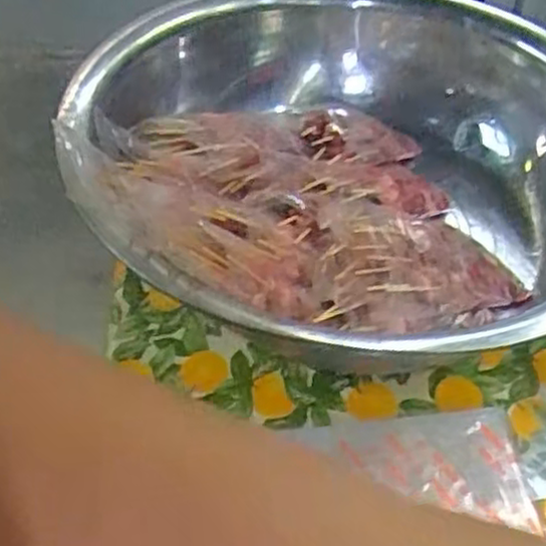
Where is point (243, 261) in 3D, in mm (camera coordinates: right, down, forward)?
(-24, -10, 666)

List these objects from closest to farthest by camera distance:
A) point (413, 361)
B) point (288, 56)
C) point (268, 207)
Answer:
1. point (413, 361)
2. point (268, 207)
3. point (288, 56)

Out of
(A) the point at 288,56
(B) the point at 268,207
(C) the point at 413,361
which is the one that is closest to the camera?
(C) the point at 413,361

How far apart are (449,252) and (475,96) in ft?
0.89

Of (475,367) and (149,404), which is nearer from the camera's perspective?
(149,404)

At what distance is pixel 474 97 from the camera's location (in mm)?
925

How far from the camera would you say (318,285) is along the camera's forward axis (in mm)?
729

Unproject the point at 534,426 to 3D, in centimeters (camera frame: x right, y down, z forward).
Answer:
(24.7, 14.5, 71.2)

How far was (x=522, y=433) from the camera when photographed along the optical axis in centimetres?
70.9

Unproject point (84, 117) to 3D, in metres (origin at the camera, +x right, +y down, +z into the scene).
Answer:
(-0.181, -0.150, 0.768)

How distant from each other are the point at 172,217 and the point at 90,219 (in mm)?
101

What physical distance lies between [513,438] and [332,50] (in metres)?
0.50

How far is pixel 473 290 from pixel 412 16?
1.252ft

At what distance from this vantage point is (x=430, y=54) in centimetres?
92.5

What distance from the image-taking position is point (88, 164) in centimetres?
69.8

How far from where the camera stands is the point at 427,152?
99.4 centimetres

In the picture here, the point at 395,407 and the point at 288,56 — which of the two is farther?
the point at 288,56

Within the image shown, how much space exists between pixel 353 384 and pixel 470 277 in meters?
0.16

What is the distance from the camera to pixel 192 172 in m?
0.80

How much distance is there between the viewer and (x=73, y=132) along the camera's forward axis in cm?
71.8

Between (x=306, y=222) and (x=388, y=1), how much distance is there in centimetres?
37.4

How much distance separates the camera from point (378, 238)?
75.5 centimetres

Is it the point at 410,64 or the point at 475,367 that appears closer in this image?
the point at 475,367
